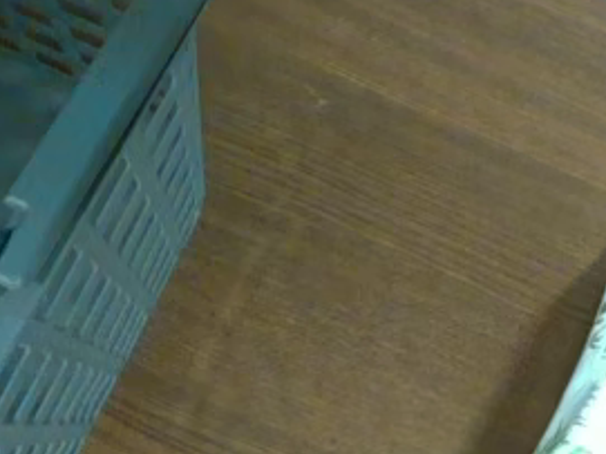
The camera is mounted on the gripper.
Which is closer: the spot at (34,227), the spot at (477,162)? the spot at (34,227)
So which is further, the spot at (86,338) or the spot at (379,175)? That's the spot at (379,175).
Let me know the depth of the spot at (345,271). Somewhere near 47.7 cm.
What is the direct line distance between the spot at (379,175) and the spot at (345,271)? Roughly 7.2 cm.
